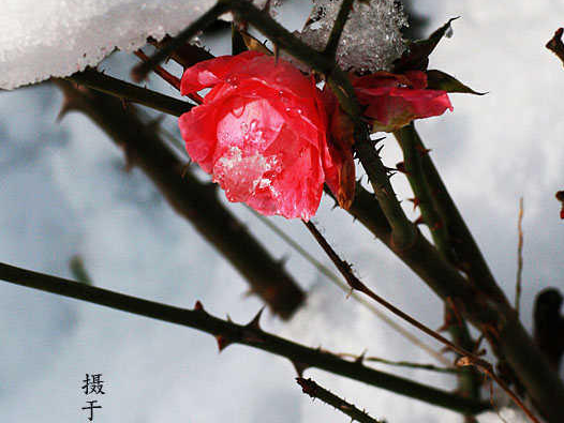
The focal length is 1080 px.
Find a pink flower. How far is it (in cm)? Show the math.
Position in the image: (265, 134)
Edges: (192, 65), (349, 202)
Size in the image = √((349 - 192)² + (202 - 65)²) = 208 px
Actual size ≈ 5.9 cm
Depth = focal length × actual size / size in the image = 1080 × 5.9 / 208 = 30.6 cm
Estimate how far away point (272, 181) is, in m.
0.317
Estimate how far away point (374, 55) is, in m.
0.333
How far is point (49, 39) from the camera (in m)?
0.306
